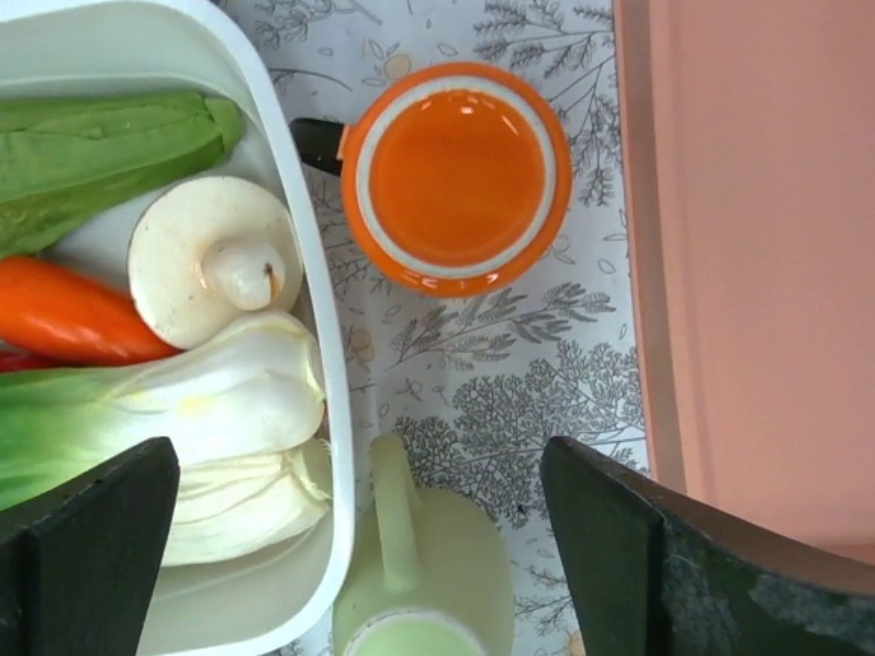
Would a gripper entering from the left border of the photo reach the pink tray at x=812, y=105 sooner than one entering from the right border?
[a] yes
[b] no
b

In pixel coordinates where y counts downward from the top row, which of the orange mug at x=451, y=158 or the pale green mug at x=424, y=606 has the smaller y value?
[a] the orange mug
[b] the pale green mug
a

